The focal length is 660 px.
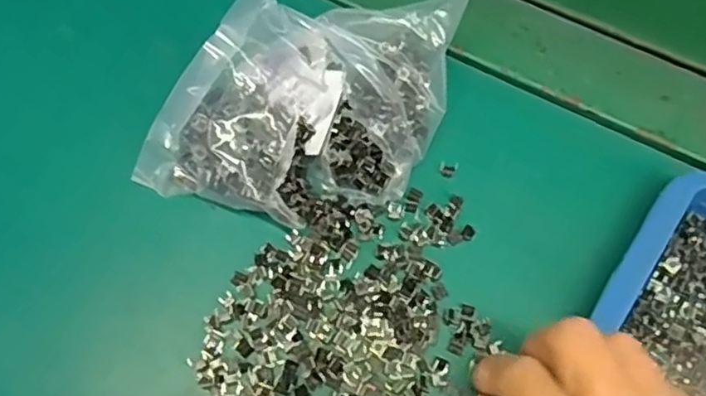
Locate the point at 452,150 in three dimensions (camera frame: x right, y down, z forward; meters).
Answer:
(0.051, -0.025, 0.341)

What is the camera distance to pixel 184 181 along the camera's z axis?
32.7 centimetres

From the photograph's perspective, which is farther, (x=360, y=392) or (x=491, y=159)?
(x=491, y=159)

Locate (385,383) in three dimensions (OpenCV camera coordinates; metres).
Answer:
(0.014, 0.082, 0.299)

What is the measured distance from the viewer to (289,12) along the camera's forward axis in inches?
11.45

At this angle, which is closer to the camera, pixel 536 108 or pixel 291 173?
pixel 291 173

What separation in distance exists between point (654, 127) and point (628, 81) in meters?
0.03

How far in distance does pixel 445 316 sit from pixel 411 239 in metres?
0.04

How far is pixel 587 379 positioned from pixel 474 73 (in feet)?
0.57

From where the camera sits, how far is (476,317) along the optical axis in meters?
0.31

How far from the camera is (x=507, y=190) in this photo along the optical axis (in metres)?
0.34

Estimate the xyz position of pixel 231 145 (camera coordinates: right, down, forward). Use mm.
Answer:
(-56, -24, 303)

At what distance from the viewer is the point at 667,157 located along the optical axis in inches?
13.28

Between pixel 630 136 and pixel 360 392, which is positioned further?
pixel 630 136

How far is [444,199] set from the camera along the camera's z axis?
0.33 m

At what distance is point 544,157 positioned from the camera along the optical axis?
13.45 inches

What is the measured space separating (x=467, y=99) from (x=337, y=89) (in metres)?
0.07

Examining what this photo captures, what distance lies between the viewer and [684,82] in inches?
13.98

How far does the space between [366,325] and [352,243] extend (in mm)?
40

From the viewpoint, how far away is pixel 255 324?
1.000 ft

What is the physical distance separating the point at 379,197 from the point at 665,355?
146 mm
